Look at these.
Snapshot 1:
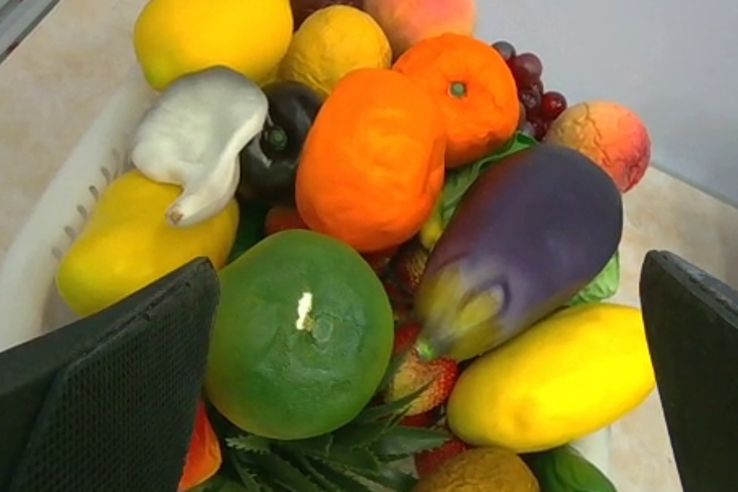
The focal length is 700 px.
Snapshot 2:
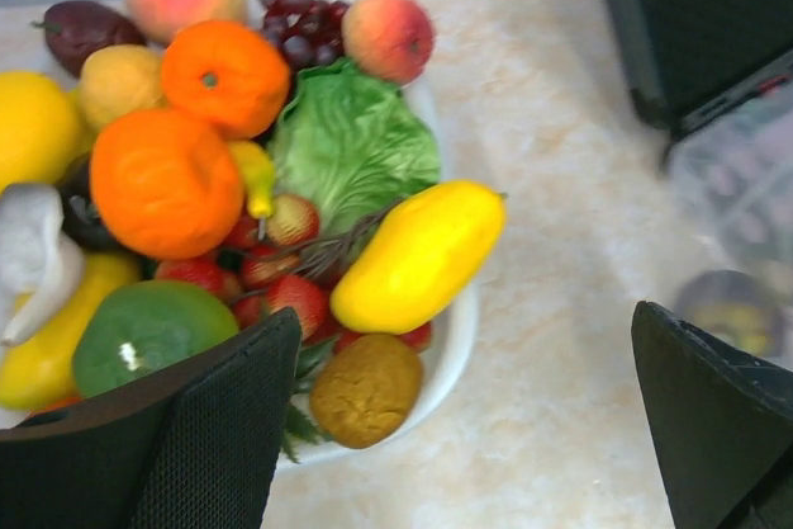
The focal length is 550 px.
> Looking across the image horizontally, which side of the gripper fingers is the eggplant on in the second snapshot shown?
left
